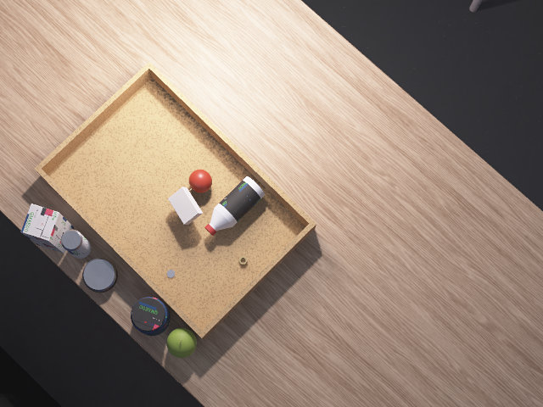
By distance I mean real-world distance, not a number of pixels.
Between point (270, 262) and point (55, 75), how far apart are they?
75.3cm

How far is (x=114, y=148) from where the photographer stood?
2.624 meters

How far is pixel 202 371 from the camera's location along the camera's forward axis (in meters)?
2.515

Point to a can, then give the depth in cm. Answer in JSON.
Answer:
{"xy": [99, 275], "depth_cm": 252.5}

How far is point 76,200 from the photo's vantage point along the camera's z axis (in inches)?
102.16

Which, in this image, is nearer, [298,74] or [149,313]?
[149,313]

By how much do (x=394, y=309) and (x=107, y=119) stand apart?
890 mm

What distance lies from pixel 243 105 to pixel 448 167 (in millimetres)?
557

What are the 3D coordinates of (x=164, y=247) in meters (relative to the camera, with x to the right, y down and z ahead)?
(-0.273, 0.111, 2.573)

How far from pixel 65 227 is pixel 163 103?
422mm

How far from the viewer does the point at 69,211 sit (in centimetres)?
259.2

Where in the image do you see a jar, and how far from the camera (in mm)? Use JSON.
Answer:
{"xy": [150, 316], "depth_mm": 2432}

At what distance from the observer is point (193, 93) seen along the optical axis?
8.725ft

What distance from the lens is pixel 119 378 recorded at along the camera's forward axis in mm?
3386

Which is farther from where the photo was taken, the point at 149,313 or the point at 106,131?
the point at 106,131

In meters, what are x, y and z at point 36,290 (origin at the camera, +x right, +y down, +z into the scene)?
(-0.798, 0.296, 3.442)

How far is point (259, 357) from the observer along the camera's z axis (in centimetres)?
252.3

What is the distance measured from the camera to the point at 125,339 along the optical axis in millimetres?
3412
